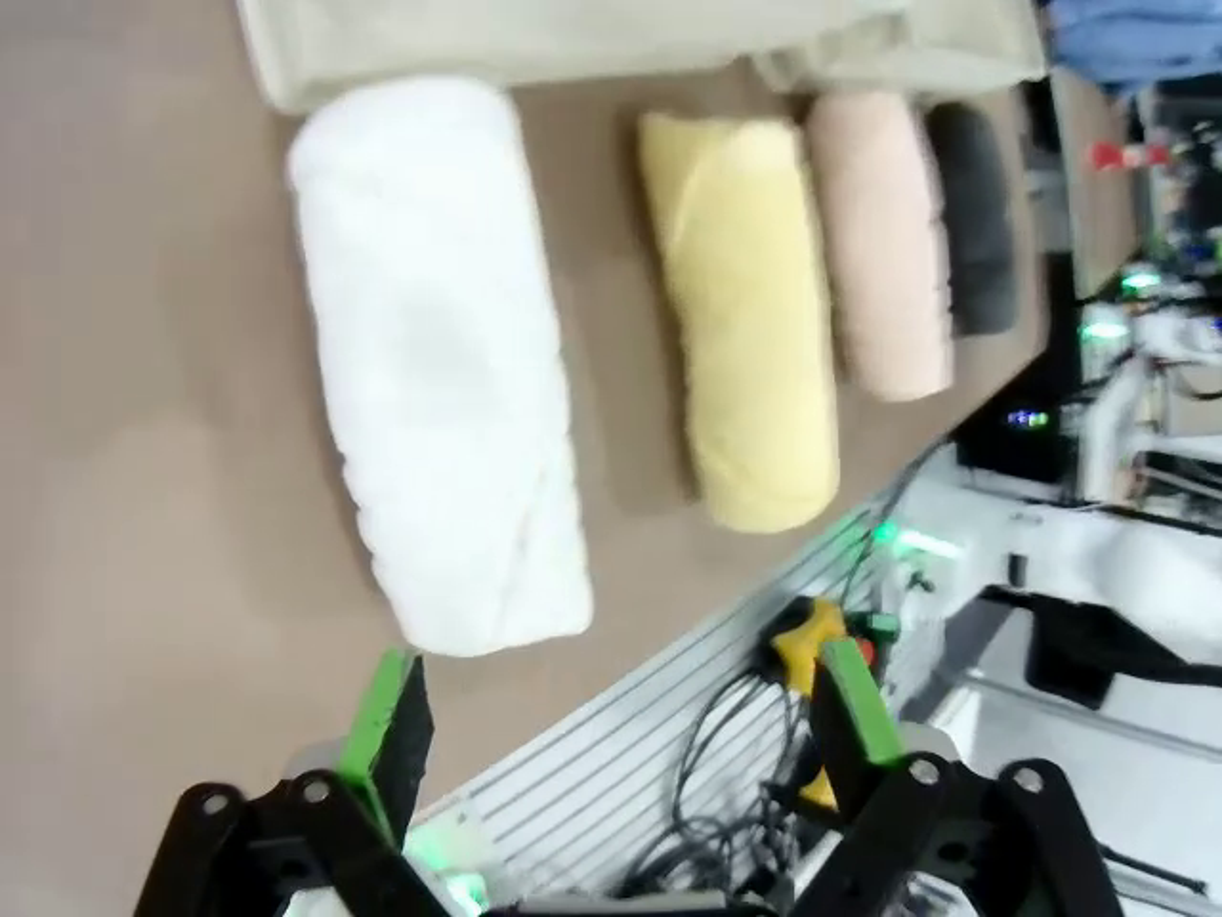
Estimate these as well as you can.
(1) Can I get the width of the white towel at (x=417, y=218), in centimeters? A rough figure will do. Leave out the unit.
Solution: 8
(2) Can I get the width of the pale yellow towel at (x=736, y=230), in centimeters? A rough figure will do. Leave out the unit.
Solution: 8
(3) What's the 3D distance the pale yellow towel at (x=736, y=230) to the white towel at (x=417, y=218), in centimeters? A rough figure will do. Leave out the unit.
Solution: 16
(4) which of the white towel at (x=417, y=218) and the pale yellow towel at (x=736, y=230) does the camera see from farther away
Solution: pale yellow towel
